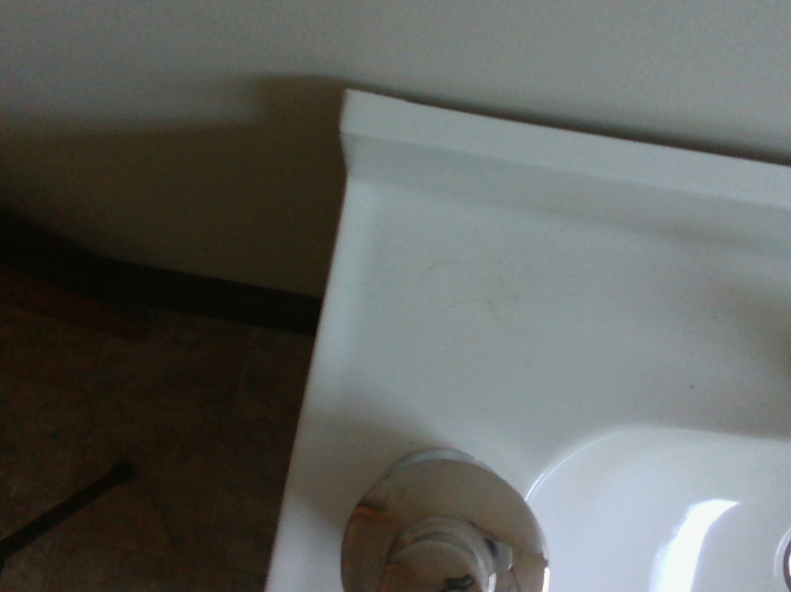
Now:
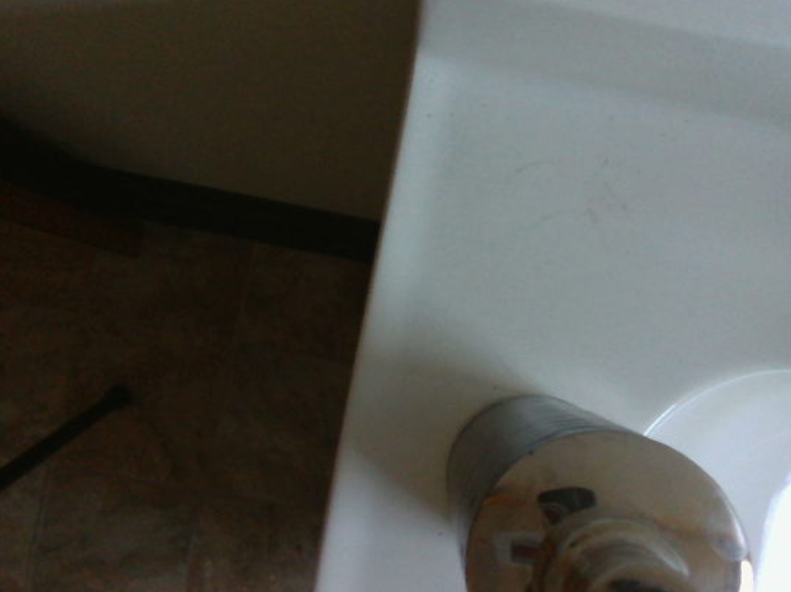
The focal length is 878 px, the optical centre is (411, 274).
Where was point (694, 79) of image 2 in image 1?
[561, 198]
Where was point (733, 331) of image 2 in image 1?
[603, 397]
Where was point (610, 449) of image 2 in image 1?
[446, 473]
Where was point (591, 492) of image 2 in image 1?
[428, 501]
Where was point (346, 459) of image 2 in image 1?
[290, 503]
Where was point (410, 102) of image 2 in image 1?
[345, 214]
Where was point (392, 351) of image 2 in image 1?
[328, 414]
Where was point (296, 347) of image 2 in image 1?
[290, 424]
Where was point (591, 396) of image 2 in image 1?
[489, 450]
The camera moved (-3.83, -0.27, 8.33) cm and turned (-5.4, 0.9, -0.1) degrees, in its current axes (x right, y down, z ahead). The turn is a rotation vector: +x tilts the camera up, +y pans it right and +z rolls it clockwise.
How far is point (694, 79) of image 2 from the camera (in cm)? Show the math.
In image 1: (561, 198)
Lens distortion: small
Corrected for the turn = (561, 198) rotated by (5.4, -0.9, 0.1) degrees = (549, 114)
Disparity in x = 549 - 694 = -145 px
Pixels from centre = 549 - 411 = 138 px
Depth = (focal length * move right - pixels from centre * move ahead) / disparity = (878 * (-3.83) - 138 * 8.33) / (-145) = (-3362.74 - 1149.54) / (-145) = -4512.28 / (-145) = 31.1 cm
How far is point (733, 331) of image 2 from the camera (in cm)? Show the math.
In image 1: (603, 397)
Lens distortion: small
Corrected for the turn = (603, 397) rotated by (5.4, -0.9, 0.1) degrees = (587, 314)
Disparity in x = 587 - 733 = -146 px
Pixels from centre = 587 - 411 = 176 px
Depth = (focal length * move right - pixels from centre * move ahead) / disparity = (878 * (-3.83) - 176 * 8.33) / (-146) = (-3362.74 - 1466.08) / (-146) = -4828.82 / (-146) = 33.1 cm
